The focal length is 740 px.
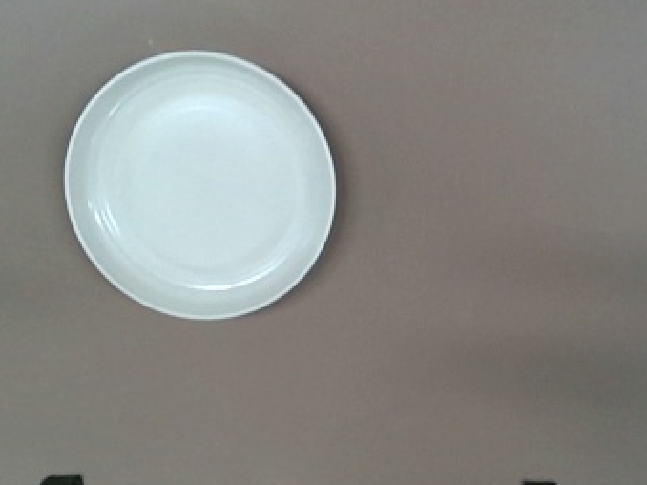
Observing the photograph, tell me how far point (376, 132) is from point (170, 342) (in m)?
0.235

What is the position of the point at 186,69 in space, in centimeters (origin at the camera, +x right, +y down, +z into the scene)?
(-9.8, -12.4, 53.2)

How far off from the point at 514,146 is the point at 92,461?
431mm

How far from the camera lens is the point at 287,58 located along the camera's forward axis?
54.1 cm

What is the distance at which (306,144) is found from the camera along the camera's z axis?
1.778 ft

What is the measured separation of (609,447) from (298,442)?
25.8 centimetres

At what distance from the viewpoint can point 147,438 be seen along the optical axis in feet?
2.045

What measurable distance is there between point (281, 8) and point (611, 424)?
0.421m

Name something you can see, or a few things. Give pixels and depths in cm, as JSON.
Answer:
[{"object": "beige plate", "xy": [201, 186], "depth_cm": 56.3}]

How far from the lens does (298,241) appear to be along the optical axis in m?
0.562

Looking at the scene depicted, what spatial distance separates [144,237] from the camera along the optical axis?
0.575 meters

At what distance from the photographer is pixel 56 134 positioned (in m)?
0.565

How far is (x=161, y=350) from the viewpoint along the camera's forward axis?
0.604 meters

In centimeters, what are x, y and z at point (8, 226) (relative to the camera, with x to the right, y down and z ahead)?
(-24.5, -1.3, 58.5)

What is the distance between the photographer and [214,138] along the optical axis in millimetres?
553

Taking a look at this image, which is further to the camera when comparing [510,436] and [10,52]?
[510,436]
